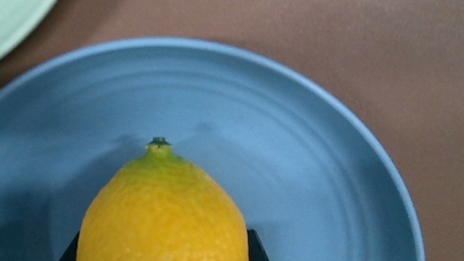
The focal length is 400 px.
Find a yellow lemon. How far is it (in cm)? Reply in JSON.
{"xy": [161, 253], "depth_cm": 10.6}
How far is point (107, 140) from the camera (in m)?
0.163
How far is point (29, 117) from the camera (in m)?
0.153
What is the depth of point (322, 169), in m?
0.156
